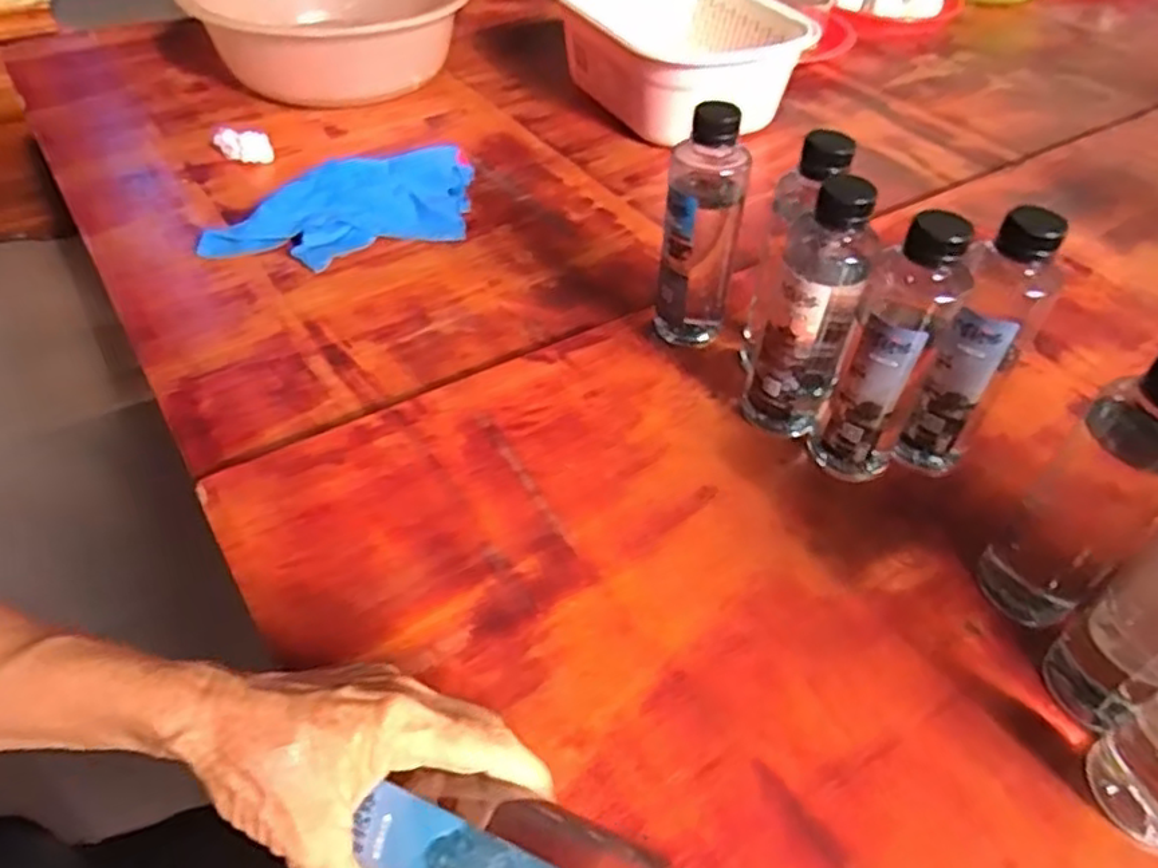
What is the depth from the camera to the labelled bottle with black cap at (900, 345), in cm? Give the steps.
Edge pixels: (953, 213), (831, 475)
True size across the line of sight ~ 17.4 cm
Apparent size = sqrt((953 - 831)**2 + (475 - 213)**2) = 289 px
Focal length ~ 790 px
Distance from the camera = focal length * true size / apparent size = 790 * 17.4 / 289 = 47.6 cm
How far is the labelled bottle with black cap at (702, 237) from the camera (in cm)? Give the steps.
Edge pixels: (720, 100), (680, 345)
True size across the line of sight ~ 17.8 cm
Apparent size = sqrt((720 - 680)**2 + (345 - 100)**2) = 248 px
Distance from the camera = focal length * true size / apparent size = 790 * 17.8 / 248 = 56.7 cm
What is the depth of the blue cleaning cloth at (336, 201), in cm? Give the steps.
Edge pixels: (196, 244), (472, 182)
True size across the line of sight ~ 26.3 cm
Apparent size = sqrt((472 - 196)**2 + (244 - 182)**2) = 283 px
Distance from the camera = focal length * true size / apparent size = 790 * 26.3 / 283 = 73.4 cm
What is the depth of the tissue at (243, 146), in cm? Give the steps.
Edge pixels: (212, 143), (273, 149)
True size across the line of sight ~ 6.5 cm
Apparent size = sqrt((273 - 212)**2 + (149 - 143)**2) = 61 px
Distance from the camera = focal length * true size / apparent size = 790 * 6.5 / 61 = 84.2 cm
